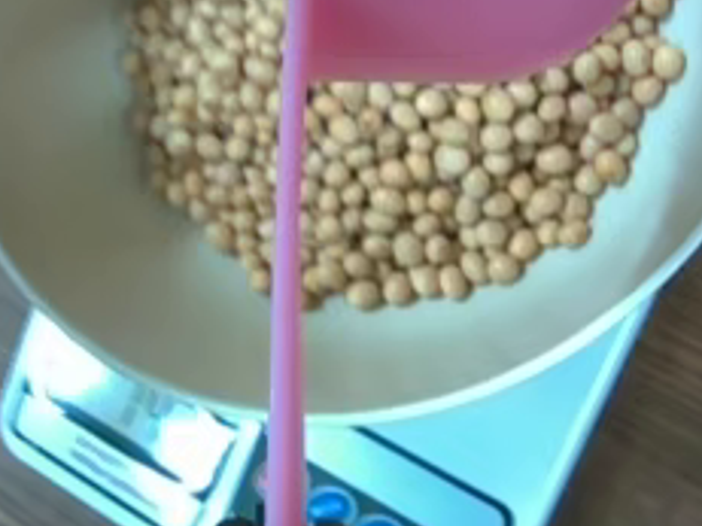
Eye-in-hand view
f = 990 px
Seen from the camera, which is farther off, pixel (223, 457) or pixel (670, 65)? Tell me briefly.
Probably pixel (223, 457).

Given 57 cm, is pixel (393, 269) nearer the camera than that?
yes

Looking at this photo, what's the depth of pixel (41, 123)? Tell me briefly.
Depth: 21.8 cm.

